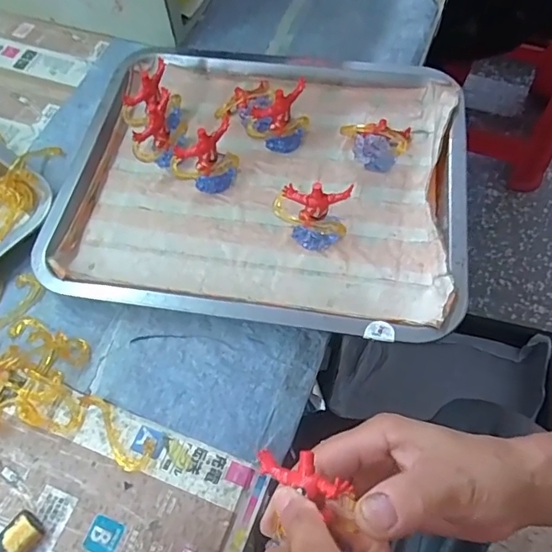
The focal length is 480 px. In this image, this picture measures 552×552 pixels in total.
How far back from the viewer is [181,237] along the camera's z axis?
0.38 m

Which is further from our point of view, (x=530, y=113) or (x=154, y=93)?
(x=530, y=113)

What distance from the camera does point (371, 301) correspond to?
345mm

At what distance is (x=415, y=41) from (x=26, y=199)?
38.8 centimetres

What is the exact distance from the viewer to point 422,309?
33.8 centimetres

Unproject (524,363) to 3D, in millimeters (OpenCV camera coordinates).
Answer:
(528, 186, 1016)

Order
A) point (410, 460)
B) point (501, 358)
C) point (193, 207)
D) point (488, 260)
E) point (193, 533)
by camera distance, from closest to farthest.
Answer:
point (410, 460)
point (193, 533)
point (193, 207)
point (501, 358)
point (488, 260)

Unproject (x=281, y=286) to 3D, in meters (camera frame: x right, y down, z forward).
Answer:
(0.004, 0.008, 0.356)

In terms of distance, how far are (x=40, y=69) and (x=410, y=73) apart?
14.06 inches

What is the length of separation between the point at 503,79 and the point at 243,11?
1173 mm

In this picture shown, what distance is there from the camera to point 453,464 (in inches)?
9.06

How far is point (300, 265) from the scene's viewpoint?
36.3 cm

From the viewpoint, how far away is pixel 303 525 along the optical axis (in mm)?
195

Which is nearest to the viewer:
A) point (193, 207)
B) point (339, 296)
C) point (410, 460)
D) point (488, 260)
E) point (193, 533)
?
point (410, 460)

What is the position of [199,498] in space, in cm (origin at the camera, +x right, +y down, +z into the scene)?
(-4.7, 13.7, 29.2)

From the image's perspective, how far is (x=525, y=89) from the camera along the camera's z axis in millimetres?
1406

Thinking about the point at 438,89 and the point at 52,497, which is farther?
the point at 438,89

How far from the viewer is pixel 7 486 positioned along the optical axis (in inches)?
11.80

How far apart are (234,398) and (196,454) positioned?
4.3 cm

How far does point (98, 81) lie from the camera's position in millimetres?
472

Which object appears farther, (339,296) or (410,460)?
(339,296)

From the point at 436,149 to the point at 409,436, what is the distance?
23.4cm

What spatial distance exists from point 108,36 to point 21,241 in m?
0.26
